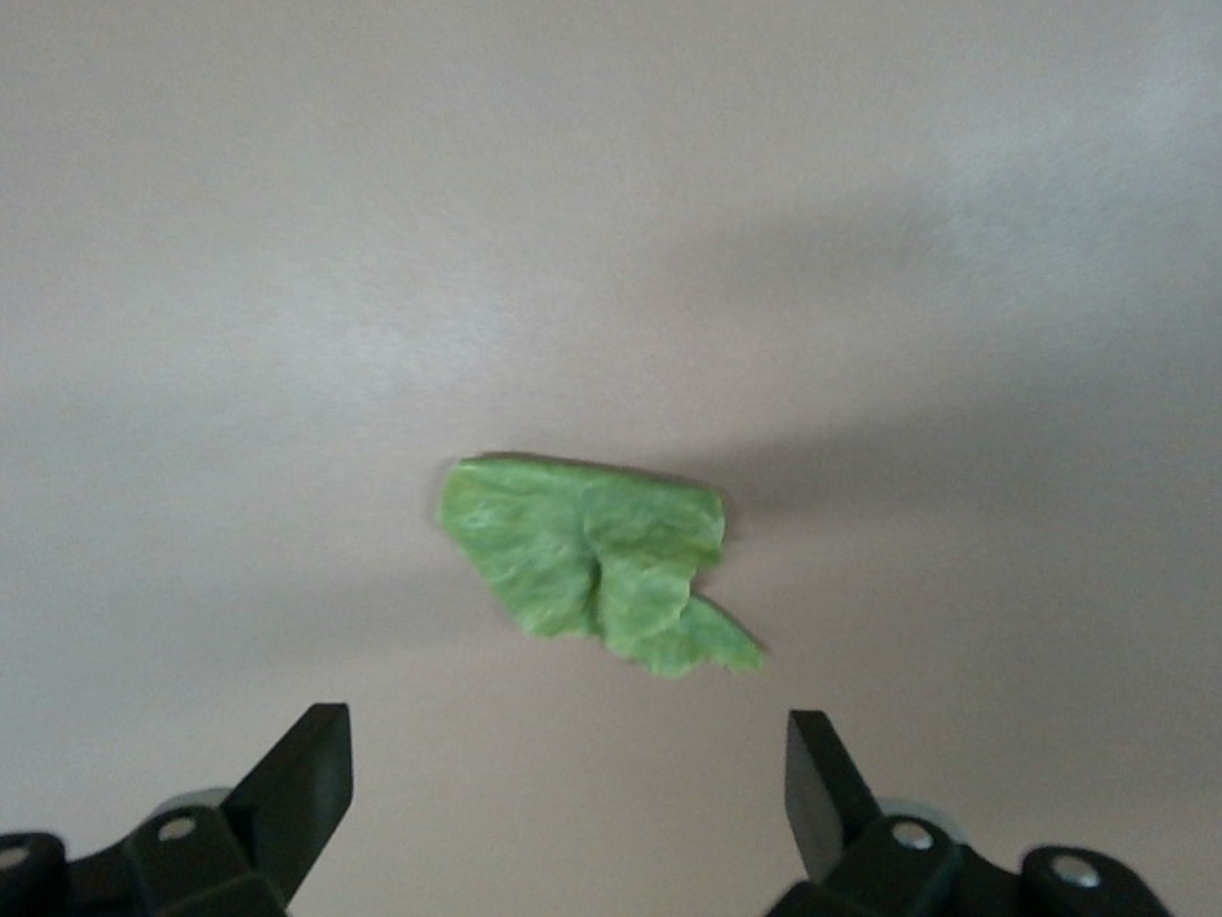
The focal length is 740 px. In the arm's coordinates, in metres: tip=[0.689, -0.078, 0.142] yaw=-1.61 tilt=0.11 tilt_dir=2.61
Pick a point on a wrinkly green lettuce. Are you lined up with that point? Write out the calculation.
Wrinkly green lettuce: at (592, 564)
Going straight down, the gripper lands at: (608, 561)
Error right in the image: about -0.008 m
Error up in the image: about -0.005 m
Image right, in the arm's axes = (cos(yaw), sin(yaw)) = (cos(-1.61), sin(-1.61)) = (-0.039, -0.999)
Image up, in the arm's axes = (-sin(yaw), cos(yaw)) = (0.999, -0.039)
Move = error right * image right + error up * image up = -0.008 * (-0.039, -0.999) + (-0.005) * (0.999, -0.039) = (-0.005, 0.008) m
Target = tip + move = (0.689, -0.078) + (-0.005, 0.008) = (0.684, -0.070) m
Distance to move = sqrt((-0.005)^2 + 0.008^2) = 0.009 m
Lined up (within 0.02 m)? 0.009 < 0.02, so yes
